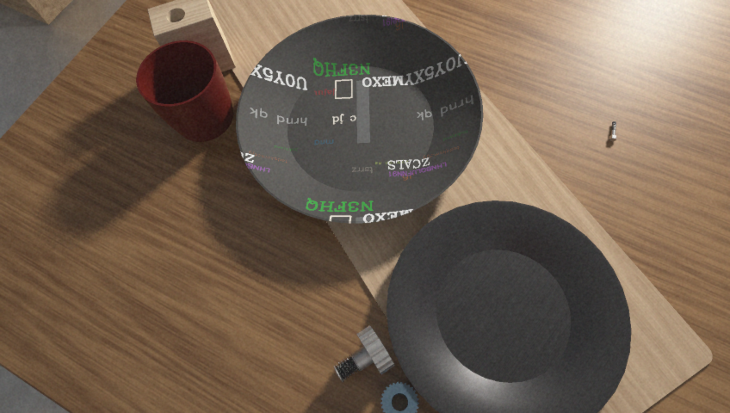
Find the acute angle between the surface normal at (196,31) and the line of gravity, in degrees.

90

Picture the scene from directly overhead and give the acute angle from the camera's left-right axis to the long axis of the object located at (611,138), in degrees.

75

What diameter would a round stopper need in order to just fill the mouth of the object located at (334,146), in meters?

0.24

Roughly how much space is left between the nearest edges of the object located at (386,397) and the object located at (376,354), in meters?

0.01

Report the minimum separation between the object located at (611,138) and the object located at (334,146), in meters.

0.13

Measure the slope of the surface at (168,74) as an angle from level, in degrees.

86

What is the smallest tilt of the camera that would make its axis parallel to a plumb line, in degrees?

24

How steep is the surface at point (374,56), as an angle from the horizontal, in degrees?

32

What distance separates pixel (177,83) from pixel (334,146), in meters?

0.18

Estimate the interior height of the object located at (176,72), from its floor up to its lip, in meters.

0.07

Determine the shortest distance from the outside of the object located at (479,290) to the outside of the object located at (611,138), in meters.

0.11

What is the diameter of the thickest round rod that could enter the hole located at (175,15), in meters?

0.02

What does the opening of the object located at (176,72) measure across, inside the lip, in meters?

0.07

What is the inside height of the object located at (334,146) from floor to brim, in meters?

0.03

